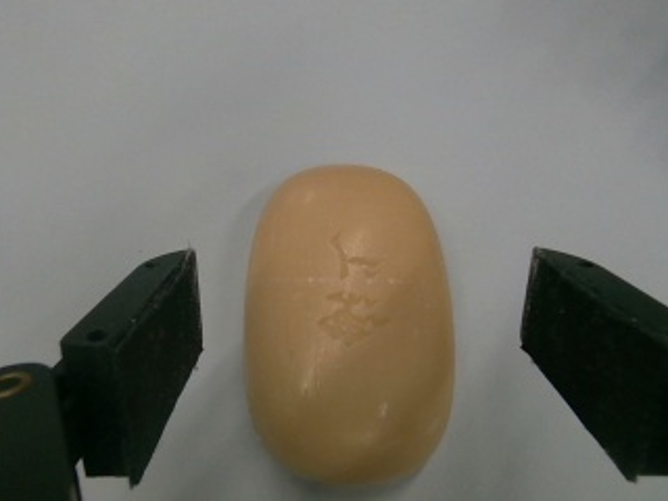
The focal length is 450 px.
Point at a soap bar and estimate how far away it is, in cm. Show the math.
Position in the image: (347, 301)
Edge pixels: (245, 324), (451, 324)
Apparent span = 451 - 245 = 206 px
Physical span ≈ 5.5 cm
Depth = focal length * physical span / apparent span = 450 * 5.5 / 206 = 12.0 cm
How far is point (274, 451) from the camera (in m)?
0.112
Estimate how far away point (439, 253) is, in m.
0.131
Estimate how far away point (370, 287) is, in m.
0.119
